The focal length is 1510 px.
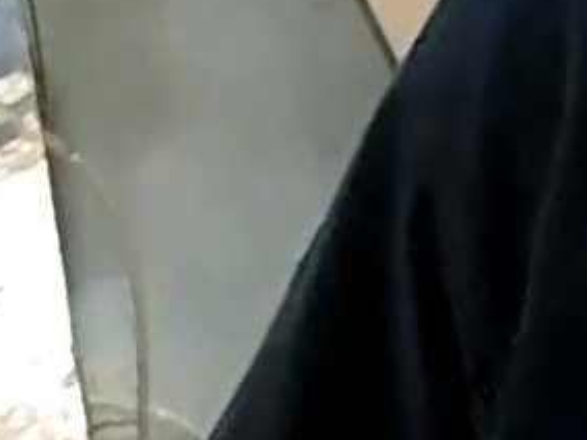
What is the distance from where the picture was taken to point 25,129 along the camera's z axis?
3.168 feet

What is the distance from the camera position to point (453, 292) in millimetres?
303

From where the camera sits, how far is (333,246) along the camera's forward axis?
0.33 m

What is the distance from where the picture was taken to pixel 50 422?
0.75m

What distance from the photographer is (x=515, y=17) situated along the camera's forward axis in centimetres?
26.8

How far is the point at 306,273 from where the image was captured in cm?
34.4
